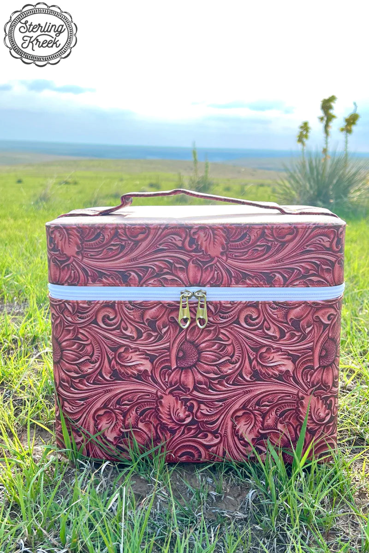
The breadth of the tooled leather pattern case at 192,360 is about 25.7 cm.
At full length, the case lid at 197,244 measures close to 25.9 cm.
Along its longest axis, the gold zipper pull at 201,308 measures 3.4 cm.
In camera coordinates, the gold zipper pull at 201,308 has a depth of 61.8 cm.
